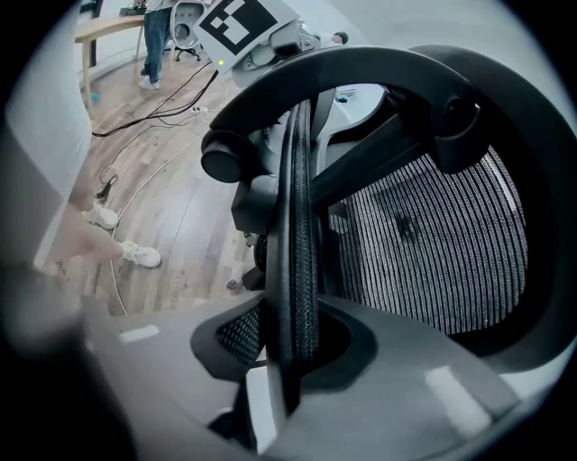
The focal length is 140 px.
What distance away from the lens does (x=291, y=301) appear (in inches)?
3.03

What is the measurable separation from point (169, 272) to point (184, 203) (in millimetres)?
496

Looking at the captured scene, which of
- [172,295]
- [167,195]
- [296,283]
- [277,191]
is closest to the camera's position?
[296,283]

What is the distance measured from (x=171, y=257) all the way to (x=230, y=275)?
1.394ft

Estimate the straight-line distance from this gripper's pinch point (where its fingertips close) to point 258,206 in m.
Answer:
0.071

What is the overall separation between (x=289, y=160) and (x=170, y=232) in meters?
1.031

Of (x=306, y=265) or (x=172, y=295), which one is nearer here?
(x=306, y=265)

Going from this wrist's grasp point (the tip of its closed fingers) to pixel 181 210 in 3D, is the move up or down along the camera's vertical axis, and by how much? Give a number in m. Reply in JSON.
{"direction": "up", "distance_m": 0.172}

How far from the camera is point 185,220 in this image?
82.4 cm

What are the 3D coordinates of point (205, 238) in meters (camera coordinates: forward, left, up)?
(0.887, 0.621, -0.082)

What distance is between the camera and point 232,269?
37.33 inches

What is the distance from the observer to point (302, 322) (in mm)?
71

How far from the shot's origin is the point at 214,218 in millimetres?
966

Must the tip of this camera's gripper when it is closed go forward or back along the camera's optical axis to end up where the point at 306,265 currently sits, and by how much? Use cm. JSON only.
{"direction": "back", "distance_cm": 2.2}

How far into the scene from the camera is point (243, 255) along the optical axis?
103.8 cm

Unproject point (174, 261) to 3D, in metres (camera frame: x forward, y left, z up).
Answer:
(0.712, 0.758, -0.227)

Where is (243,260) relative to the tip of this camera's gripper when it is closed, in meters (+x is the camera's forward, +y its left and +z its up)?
(0.919, 0.366, -0.215)

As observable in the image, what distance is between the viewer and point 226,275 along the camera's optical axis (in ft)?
2.988

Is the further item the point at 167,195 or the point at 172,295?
the point at 167,195

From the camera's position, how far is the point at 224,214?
3.384ft

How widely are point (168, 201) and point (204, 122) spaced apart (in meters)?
0.982

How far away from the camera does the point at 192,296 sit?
0.722 meters

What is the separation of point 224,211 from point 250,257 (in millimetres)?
427

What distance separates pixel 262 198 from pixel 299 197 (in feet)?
0.092

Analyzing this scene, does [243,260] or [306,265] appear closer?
[306,265]

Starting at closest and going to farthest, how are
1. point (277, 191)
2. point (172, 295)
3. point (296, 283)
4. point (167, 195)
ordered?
point (296, 283) → point (277, 191) → point (172, 295) → point (167, 195)

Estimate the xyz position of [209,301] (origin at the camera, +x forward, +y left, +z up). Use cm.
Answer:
(78.1, 55.6, -50.8)
